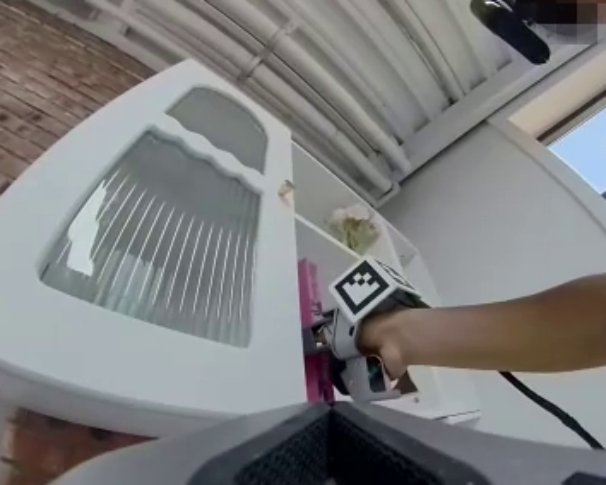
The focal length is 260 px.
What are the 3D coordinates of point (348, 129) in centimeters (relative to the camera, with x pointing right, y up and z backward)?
(25.1, 65.7, -142.8)

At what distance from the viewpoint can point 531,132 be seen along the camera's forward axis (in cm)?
144.0

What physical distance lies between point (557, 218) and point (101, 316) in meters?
1.573

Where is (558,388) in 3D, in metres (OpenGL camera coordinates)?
(0.963, -0.537, -0.609)

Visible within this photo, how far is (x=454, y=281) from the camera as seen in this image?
1211 mm

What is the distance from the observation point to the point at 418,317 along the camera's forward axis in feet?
0.820

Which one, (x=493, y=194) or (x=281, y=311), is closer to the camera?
(x=281, y=311)

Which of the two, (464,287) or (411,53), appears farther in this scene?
(411,53)

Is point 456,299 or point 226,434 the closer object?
point 226,434

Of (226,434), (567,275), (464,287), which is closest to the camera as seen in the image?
(226,434)

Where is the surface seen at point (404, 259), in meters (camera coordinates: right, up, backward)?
(0.442, -0.071, -1.066)

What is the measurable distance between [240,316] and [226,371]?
6.0 cm

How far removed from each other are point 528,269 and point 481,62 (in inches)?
60.30

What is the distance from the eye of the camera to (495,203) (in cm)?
121.8

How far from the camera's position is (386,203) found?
1903 millimetres

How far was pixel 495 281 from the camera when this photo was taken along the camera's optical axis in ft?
3.417

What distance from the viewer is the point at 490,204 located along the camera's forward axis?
4.072 ft

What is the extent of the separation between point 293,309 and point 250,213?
0.488ft

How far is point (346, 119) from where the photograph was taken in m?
1.346

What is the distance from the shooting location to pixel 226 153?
40.7cm

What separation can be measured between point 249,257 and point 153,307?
0.131 metres

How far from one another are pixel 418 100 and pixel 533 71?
85.3 centimetres

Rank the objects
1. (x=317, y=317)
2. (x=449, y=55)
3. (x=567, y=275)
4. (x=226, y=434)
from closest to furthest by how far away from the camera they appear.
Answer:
(x=226, y=434) < (x=317, y=317) < (x=567, y=275) < (x=449, y=55)
